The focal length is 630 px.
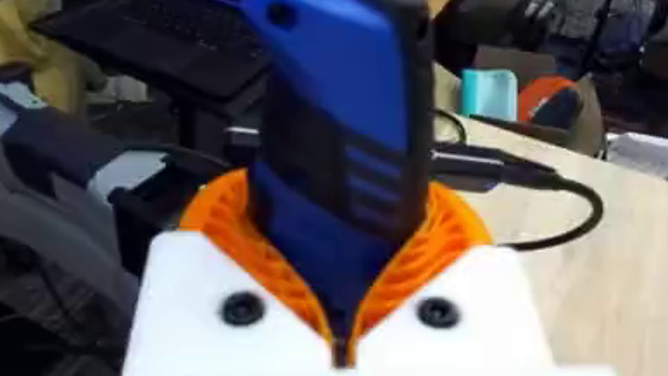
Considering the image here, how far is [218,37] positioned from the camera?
890 millimetres

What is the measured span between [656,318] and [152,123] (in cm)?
177.0

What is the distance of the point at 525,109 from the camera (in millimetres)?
1006

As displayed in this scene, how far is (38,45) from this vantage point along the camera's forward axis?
145.4 cm

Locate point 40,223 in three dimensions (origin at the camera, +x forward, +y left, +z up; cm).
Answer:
(44.7, 20.7, -2.5)

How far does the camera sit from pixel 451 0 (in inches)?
54.69

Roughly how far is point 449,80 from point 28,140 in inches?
30.36

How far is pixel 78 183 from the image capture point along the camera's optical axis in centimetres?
39.7

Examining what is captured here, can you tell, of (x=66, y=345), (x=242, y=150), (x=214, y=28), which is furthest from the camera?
(x=66, y=345)

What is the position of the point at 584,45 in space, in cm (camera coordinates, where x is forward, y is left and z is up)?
(258.2, -103.4, 59.0)

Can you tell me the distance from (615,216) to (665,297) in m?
0.12

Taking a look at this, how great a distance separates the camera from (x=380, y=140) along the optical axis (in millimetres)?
113

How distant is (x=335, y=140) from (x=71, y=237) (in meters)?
0.37

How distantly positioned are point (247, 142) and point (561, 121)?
0.81 meters

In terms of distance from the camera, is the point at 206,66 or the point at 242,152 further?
the point at 206,66

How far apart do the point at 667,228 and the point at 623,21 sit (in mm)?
2405

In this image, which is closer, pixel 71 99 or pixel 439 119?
pixel 439 119

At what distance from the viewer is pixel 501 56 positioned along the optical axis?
1.09 m

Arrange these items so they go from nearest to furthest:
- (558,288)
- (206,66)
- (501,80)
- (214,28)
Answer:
(558,288)
(206,66)
(214,28)
(501,80)

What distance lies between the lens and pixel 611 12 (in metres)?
2.88

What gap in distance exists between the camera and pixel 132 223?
1.220ft

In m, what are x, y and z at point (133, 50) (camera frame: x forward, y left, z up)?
(0.845, 0.273, 0.187)

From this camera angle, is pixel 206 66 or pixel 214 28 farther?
pixel 214 28
